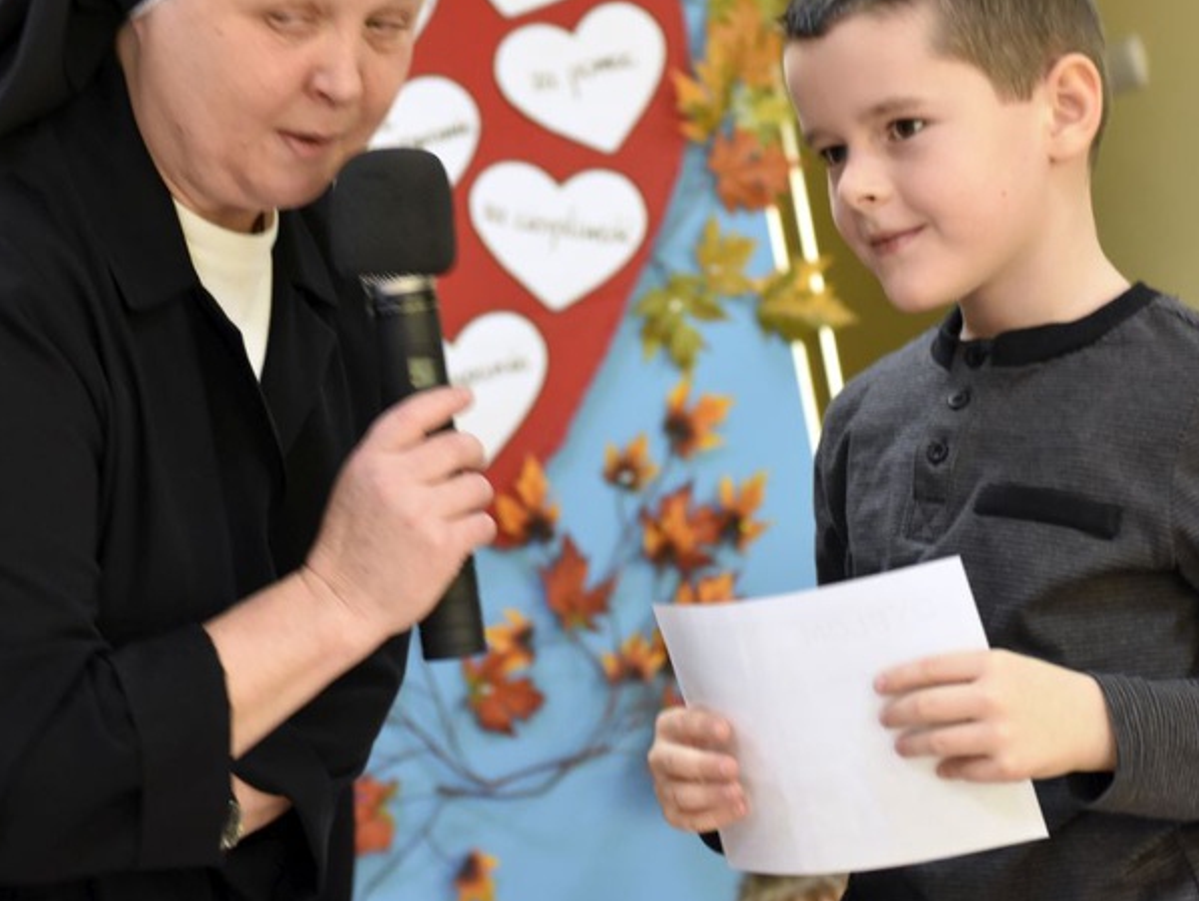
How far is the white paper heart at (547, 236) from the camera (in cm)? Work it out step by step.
Endpoints: (471, 221), (648, 221)
Actual span: about 30.8 cm
Span in pixels = 648 - 471 = 177 px
Focal length: about 1900 px
Distance from the camera = focal length * actual span / span in pixels = 1900 * 30.8 / 177 = 330.6 cm
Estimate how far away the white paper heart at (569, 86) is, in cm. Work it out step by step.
Endpoints: (494, 66), (665, 66)
Actual span: about 30.1 cm
Span in pixels = 665 - 494 = 171 px
Distance from the camera = focal length * actual span / span in pixels = 1900 * 30.1 / 171 = 334.4 cm
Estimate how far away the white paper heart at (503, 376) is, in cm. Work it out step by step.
Endpoints: (495, 311), (495, 457)
Actual span: about 24.9 cm
Span in pixels = 457 - 311 = 146 px
Distance from the camera = focal length * actual span / span in pixels = 1900 * 24.9 / 146 = 324.0 cm
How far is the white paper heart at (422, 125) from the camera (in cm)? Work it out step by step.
Endpoints: (394, 105), (478, 144)
Actual span: about 15.6 cm
Span in pixels = sqrt((478 - 394)^2 + (144 - 105)^2) = 93 px
Distance from the camera = focal length * actual span / span in pixels = 1900 * 15.6 / 93 = 318.7 cm
